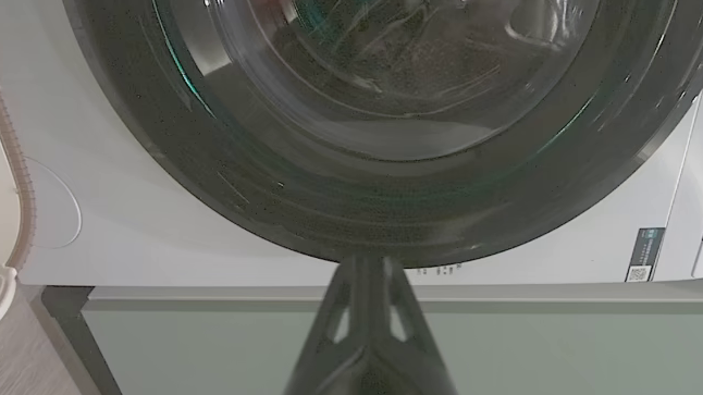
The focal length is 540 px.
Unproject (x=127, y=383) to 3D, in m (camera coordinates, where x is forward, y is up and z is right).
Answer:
(0.700, -0.239, -0.287)

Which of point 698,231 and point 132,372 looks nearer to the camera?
point 698,231

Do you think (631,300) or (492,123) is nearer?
(492,123)

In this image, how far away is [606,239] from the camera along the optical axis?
488 millimetres

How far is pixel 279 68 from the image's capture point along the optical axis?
0.463 metres

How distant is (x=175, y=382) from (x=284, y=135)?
0.396 m

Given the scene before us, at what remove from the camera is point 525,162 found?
1.439ft

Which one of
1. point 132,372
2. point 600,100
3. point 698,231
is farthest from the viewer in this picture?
point 132,372

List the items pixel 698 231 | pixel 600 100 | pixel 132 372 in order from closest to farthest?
pixel 600 100 < pixel 698 231 < pixel 132 372

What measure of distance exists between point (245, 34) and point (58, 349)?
0.534 m

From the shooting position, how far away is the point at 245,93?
45.3cm

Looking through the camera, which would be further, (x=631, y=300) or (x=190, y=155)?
(x=631, y=300)

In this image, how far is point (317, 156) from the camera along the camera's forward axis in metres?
0.467

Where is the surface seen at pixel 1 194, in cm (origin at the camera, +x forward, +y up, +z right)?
(47.1, 0.3, -29.9)

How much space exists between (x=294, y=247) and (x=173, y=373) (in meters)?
0.304

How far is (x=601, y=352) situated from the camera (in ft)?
1.872

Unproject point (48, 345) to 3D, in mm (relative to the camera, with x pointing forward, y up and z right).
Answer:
(717, -194, -397)

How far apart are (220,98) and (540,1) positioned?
0.851 ft

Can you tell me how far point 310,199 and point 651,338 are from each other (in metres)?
0.398

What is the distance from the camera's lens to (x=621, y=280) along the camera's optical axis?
51.3 cm

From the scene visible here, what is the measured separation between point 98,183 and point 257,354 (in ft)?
0.853

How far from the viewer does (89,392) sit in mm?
790

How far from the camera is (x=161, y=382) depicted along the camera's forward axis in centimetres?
68.8
